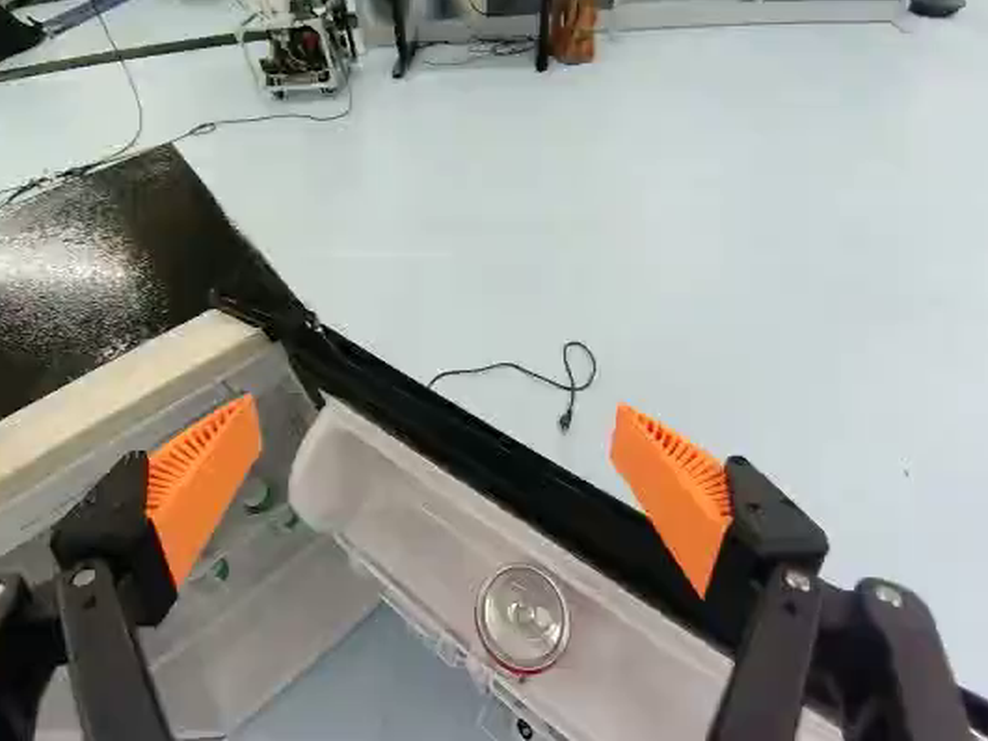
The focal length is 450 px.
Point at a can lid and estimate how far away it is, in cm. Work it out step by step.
Pixel: (523, 620)
Endpoints: (477, 619), (568, 619)
Span in pixels = 568 − 477 = 91 px
Physical span ≈ 5.3 cm
Distance = focal length × physical span / span in pixels = 450 × 5.3 / 91 = 26.2 cm
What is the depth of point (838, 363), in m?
1.169
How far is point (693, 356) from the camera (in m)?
1.224
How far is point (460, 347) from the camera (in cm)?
131.2
